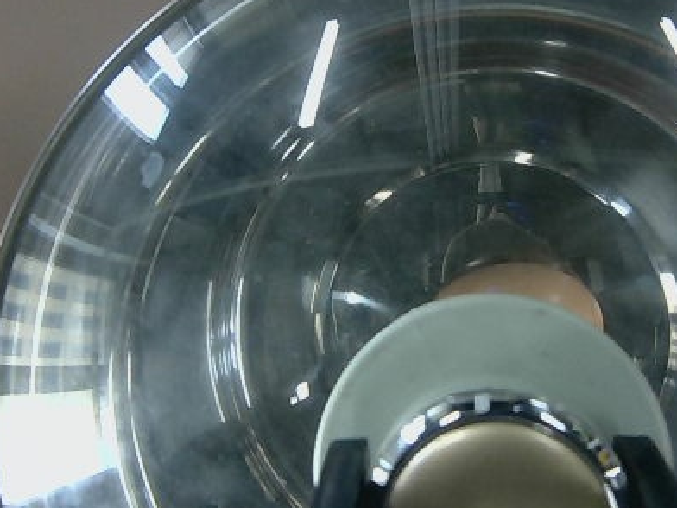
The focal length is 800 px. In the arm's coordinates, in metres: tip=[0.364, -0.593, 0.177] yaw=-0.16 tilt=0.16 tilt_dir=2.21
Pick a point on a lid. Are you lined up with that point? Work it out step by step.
Lid: pixel (399, 76)
Where the gripper would land: (489, 483)
Gap right in the picture ≈ -0.029 m
Gap up in the picture ≈ 0.095 m
Picture right, in the arm's axes = (cos(yaw), sin(yaw)) = (cos(-0.16), sin(-0.16)) = (0.987, -0.159)
Picture up, in the arm's axes = (-sin(yaw), cos(yaw)) = (0.159, 0.987)
Move = gap right × picture right + gap up × picture up = -0.029 × (0.987, -0.159) + 0.095 × (0.159, 0.987) = (-0.014, 0.098) m
Target = tip + move = (0.364, -0.593) + (-0.014, 0.098) = (0.350, -0.495) m
Distance to move = √((-0.014)² + 0.098²) = 0.099 m
Lined up (within 0.02 m)? 0.099 ≥ 0.02, so no
